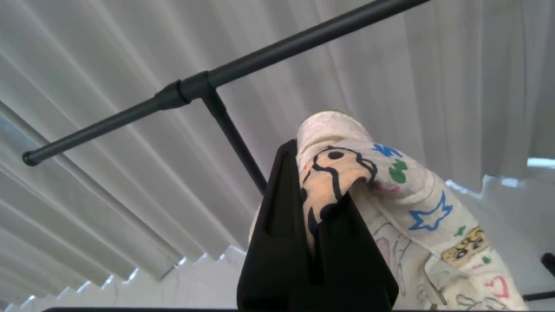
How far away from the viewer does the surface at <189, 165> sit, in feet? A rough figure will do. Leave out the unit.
4
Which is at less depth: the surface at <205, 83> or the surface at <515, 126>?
surface at <205, 83>
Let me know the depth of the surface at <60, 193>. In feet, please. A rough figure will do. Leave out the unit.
4
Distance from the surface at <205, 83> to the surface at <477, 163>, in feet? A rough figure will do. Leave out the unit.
4
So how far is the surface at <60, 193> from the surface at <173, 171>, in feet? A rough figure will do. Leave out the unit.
2
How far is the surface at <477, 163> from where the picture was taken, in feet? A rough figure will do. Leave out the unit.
4
